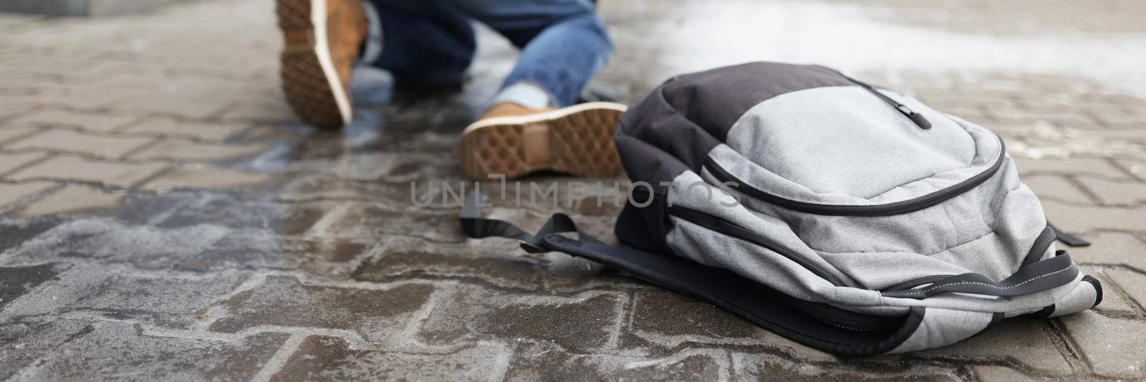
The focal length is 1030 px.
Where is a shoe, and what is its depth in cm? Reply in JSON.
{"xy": [542, 140], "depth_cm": 120.5}
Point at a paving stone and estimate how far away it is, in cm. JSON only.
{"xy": [324, 307], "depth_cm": 89.3}
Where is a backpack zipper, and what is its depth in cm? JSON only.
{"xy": [856, 208], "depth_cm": 83.3}
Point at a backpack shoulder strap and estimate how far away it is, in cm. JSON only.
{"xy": [714, 289], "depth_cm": 90.2}
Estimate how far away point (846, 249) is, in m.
0.83
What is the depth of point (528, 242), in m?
0.98
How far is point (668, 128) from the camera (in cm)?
97.2
